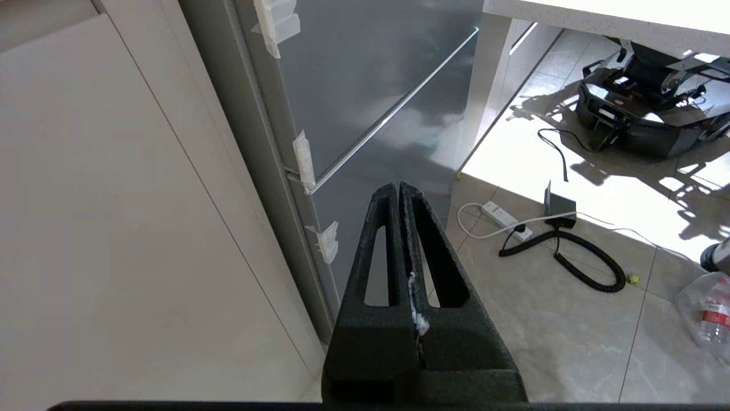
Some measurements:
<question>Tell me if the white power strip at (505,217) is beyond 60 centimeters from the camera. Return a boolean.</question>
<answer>true</answer>
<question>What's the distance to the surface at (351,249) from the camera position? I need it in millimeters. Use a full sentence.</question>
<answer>In this image, the depth of the surface at (351,249) is roughly 705 millimeters.</answer>
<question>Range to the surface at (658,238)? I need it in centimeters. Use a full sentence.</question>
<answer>Seen from the camera, the surface at (658,238) lies at a depth of 132.5 centimeters.</answer>
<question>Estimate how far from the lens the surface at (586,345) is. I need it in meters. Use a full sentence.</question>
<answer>The camera is separated from the surface at (586,345) by 1.107 meters.</answer>
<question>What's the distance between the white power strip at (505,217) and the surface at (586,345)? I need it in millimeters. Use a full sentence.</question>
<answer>The Euclidean distance from the white power strip at (505,217) to the surface at (586,345) measures 504 millimeters.</answer>
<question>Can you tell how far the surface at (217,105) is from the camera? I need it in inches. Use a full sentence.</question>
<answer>The surface at (217,105) has a depth from the camera of 16.3 inches.</answer>
